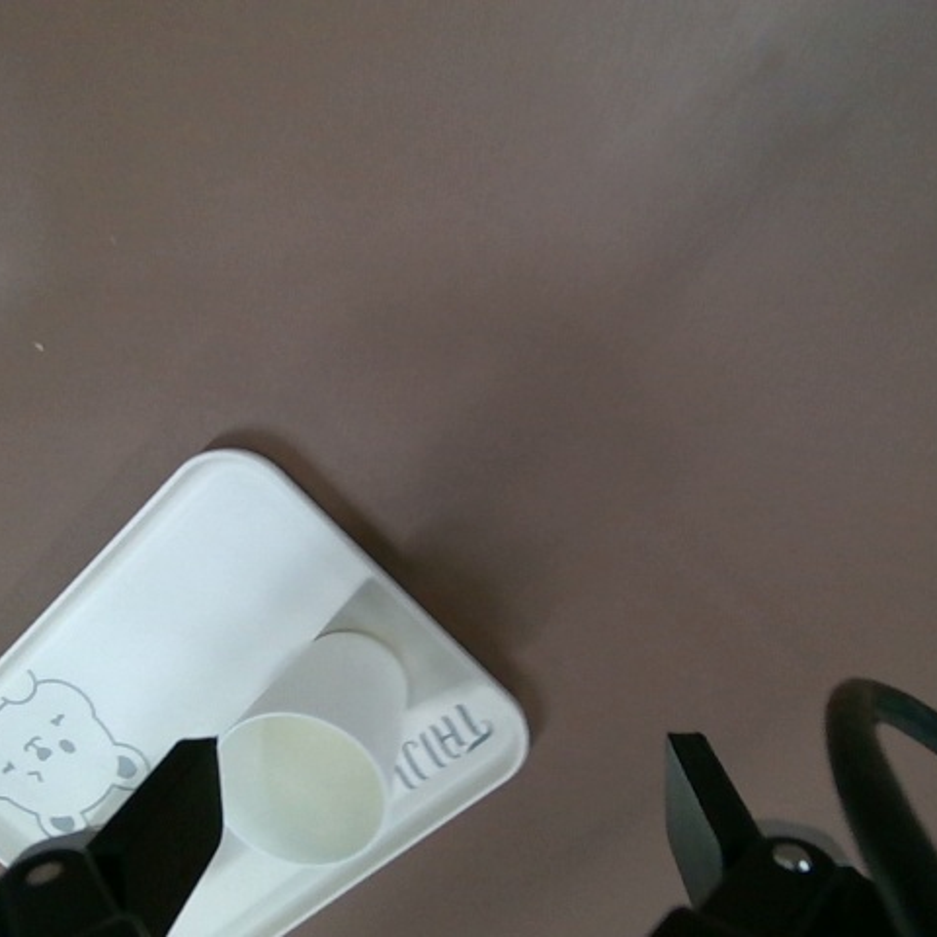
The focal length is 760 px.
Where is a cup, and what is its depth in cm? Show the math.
Position in the image: (307, 756)
Edge pixels: (288, 859), (329, 632)
Size in pixels = sqrt((329 - 288)^2 + (859 - 632)^2) = 231 px
Real size ≈ 9.8 cm
Depth = focal length * real size / size in pixels = 760 * 9.8 / 231 = 32.2 cm
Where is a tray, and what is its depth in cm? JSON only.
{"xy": [229, 570], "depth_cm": 36.9}
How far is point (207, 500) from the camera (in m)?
0.357
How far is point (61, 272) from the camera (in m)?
0.335
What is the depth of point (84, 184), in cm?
32.2
